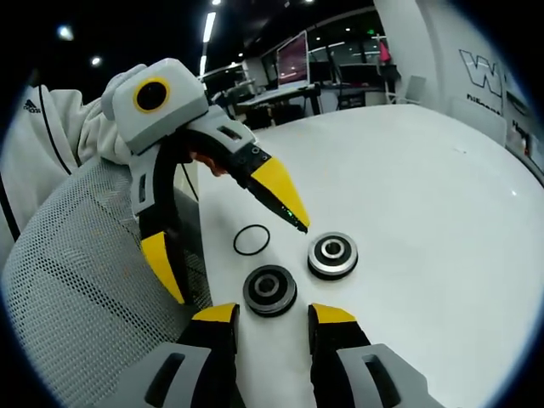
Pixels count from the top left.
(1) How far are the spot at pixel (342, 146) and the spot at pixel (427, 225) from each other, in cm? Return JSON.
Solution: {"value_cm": 23.4}
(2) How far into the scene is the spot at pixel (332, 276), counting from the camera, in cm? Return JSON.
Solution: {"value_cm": 13.1}
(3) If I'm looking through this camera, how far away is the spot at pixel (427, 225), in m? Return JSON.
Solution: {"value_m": 0.147}
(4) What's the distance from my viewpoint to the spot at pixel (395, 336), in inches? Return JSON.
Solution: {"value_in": 3.5}
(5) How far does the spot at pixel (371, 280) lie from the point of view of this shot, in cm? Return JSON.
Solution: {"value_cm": 12.9}
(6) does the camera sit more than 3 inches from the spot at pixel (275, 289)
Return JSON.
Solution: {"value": true}
